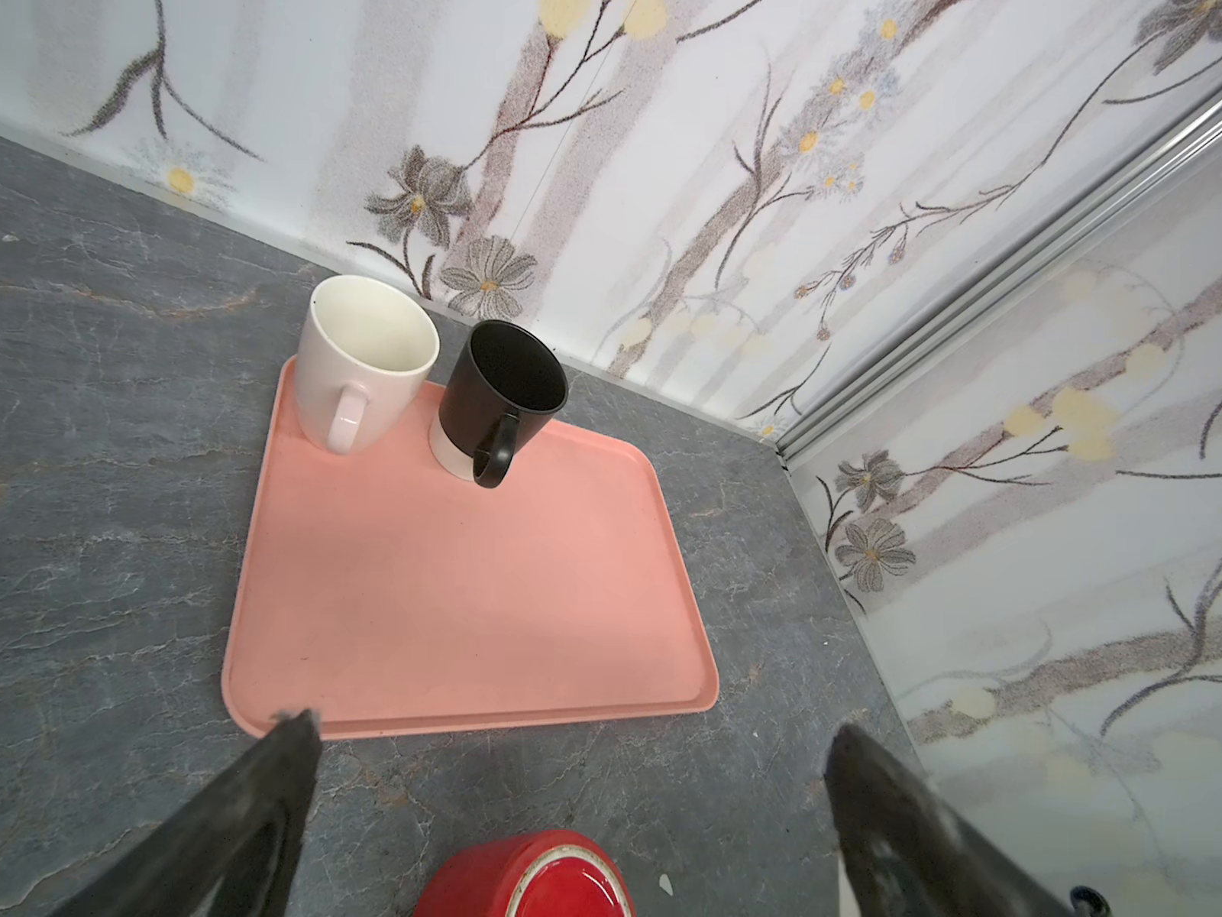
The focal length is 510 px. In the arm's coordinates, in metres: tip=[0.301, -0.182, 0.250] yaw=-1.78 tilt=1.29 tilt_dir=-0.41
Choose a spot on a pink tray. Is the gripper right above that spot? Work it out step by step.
Pink tray: at (439, 606)
Spot straight below the gripper: (274, 889)
Error right in the picture ≈ 0.054 m
Error up in the picture ≈ 0.147 m
Picture right, in the arm's axes = (cos(yaw), sin(yaw)) = (cos(-1.78), sin(-1.78)) = (-0.208, -0.978)
Picture up, in the arm's axes = (-sin(yaw), cos(yaw)) = (0.978, -0.208)
Move = error right · picture right + error up · picture up = 0.054 · (-0.208, -0.978) + 0.147 · (0.978, -0.208) = (0.133, -0.083) m
Goal = tip + move = (0.301, -0.182) + (0.133, -0.083) = (0.434, -0.265) m
Length of the move = √(0.133² + (-0.083)²) = 0.157 m
Lined up (within 0.02 m)? 0.157 ≥ 0.02, so no
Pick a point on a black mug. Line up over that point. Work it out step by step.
Black mug: at (485, 403)
Spot straight below the gripper: (274, 889)
Error right in the picture ≈ 0.032 m
Error up in the picture ≈ 0.249 m
Picture right, in the arm's axes = (cos(yaw), sin(yaw)) = (cos(-1.78), sin(-1.78)) = (-0.208, -0.978)
Picture up, in the arm's axes = (-sin(yaw), cos(yaw)) = (0.978, -0.208)
Move = error right · picture right + error up · picture up = 0.032 · (-0.208, -0.978) + 0.249 · (0.978, -0.208) = (0.237, -0.083) m
Goal = tip + move = (0.301, -0.182) + (0.237, -0.083) = (0.538, -0.265) m
Length of the move = √(0.237² + (-0.083)²) = 0.251 m
Lined up already (within 0.02 m)? 0.251 ≥ 0.02, so no
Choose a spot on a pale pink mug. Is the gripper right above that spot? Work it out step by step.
Pale pink mug: at (367, 338)
Spot straight below the gripper: (274, 889)
Error right in the picture ≈ -0.054 m (measured in the arm's xy plane; from this camera angle, the point appears right of the landing spot)
Error up in the picture ≈ 0.280 m
Picture right, in the arm's axes = (cos(yaw), sin(yaw)) = (cos(-1.78), sin(-1.78)) = (-0.208, -0.978)
Picture up, in the arm's axes = (-sin(yaw), cos(yaw)) = (0.978, -0.208)
Move = error right · picture right + error up · picture up = -0.054 · (-0.208, -0.978) + 0.280 · (0.978, -0.208) = (0.285, -0.005) m
Goal = tip + move = (0.301, -0.182) + (0.285, -0.005) = (0.586, -0.187) m
Length of the move = √(0.285² + (-0.005)²) = 0.285 m
Lined up (within 0.02 m)? 0.285 ≥ 0.02, so no
